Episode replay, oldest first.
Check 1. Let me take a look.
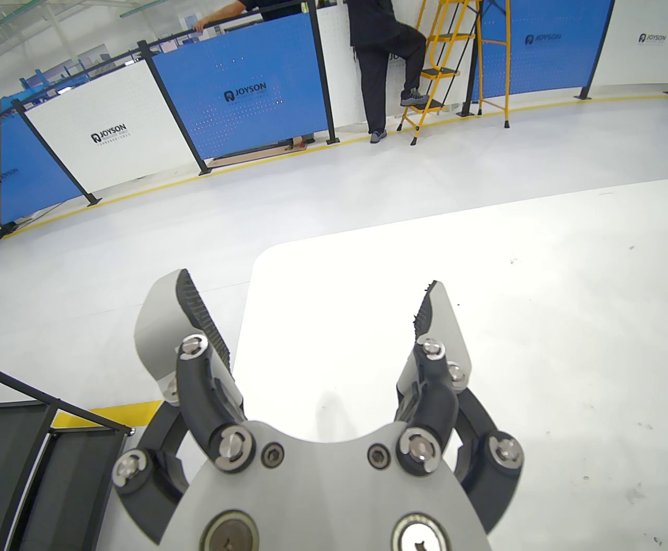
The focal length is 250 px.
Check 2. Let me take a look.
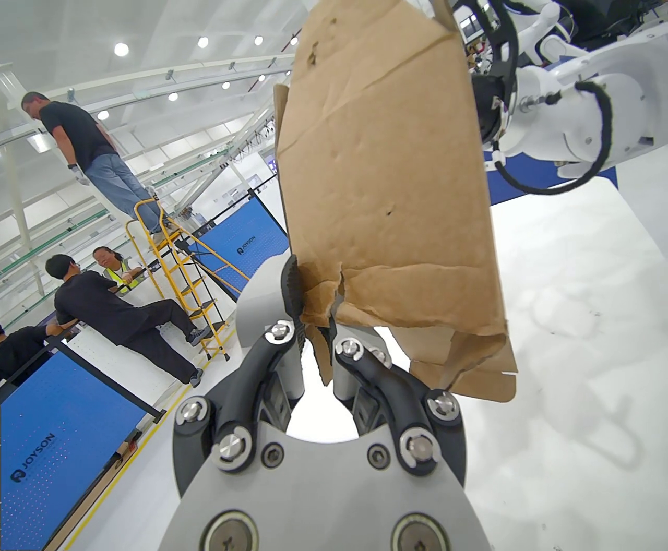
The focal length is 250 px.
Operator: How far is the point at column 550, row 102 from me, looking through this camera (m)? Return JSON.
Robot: {"answer_m": 0.18}
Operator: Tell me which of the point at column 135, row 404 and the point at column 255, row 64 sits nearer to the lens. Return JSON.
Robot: {"answer": "point at column 135, row 404"}
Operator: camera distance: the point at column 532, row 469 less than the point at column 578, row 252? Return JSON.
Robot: {"answer": true}
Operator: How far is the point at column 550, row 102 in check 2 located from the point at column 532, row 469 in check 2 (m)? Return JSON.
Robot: {"answer_m": 0.33}
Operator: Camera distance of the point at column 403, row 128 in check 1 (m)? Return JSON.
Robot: {"answer_m": 2.50}
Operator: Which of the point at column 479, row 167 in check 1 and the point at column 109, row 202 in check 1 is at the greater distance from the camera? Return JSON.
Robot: {"answer": "point at column 109, row 202 in check 1"}
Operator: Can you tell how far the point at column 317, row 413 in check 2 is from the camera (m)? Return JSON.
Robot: {"answer_m": 0.43}
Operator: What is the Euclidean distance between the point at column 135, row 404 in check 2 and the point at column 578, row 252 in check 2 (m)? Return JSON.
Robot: {"answer_m": 3.03}
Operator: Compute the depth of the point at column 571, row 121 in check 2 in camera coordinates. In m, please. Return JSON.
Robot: {"answer_m": 0.19}
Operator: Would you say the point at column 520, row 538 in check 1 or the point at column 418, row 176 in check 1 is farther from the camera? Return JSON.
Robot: {"answer": "point at column 418, row 176 in check 1"}
